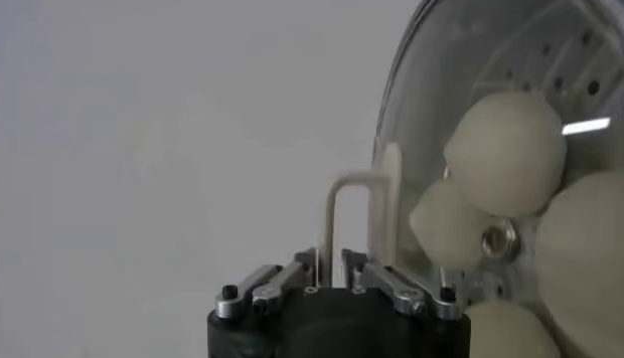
The camera sees the point at column 13, row 194 at a depth of 51.2 cm.
From the look of it, the point at column 196, row 23 is 51.7 cm from the camera.
The distance between the camera and the point at column 337, row 220 comes out to 51.9 cm.
